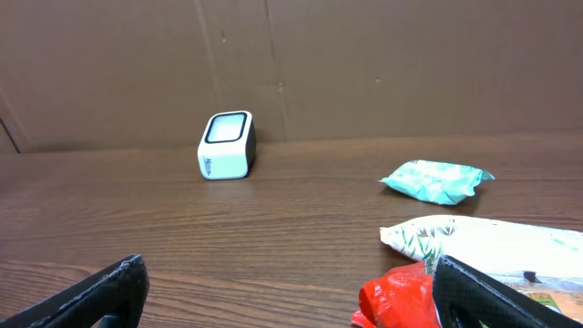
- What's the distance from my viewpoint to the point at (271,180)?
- 506 mm.
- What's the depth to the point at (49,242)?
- 434 mm.
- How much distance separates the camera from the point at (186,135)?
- 715 mm.
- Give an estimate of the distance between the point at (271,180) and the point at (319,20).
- 301 mm.
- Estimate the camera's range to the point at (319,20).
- 531 mm.
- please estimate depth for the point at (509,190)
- 395 mm.
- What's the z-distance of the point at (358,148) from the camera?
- 571 mm.
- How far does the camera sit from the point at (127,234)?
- 426 mm.
